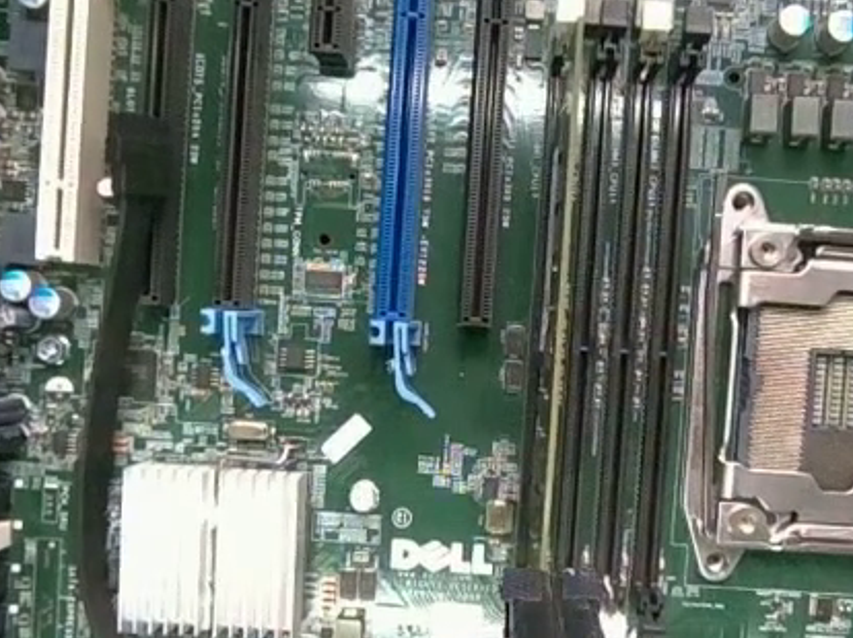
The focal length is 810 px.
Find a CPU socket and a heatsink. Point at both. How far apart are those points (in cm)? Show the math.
CPU socket: at (841, 338), depth ≈ 20.9 cm
Heatsink: at (209, 564), depth ≈ 20.2 cm
Difference in the image plane ≈ 17.1 cm
Depth difference = 20.9 - 20.2 = 0.7 cm
Straight-line distance = √(difference in the image plane² + depth difference²) = √(17.1² + 0.7²) = 17.1 cm
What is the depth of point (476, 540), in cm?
21.2
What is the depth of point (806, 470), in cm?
20.9
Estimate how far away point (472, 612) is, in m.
0.212
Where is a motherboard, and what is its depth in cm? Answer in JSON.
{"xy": [579, 171], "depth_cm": 20.8}
